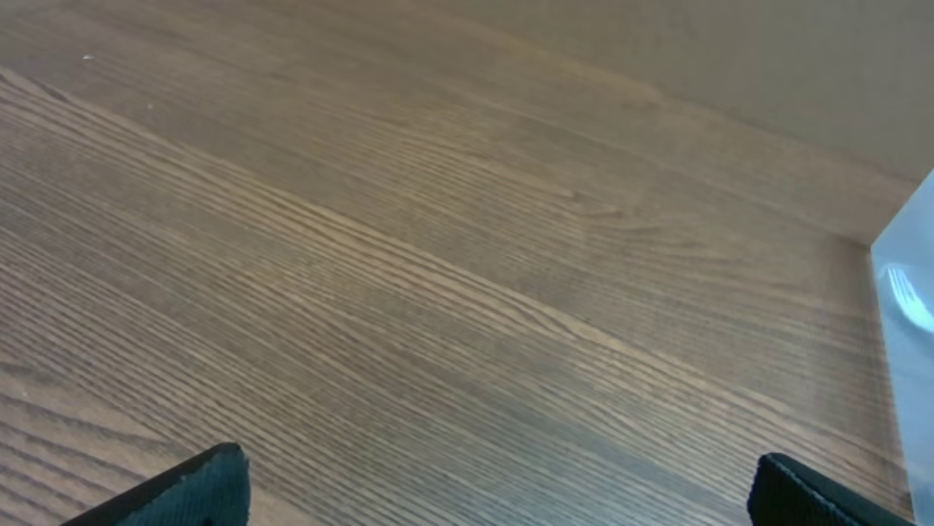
**Is the pale plastic fork near (912,307) less than 17 centimetres from where the fingers end?**
nope

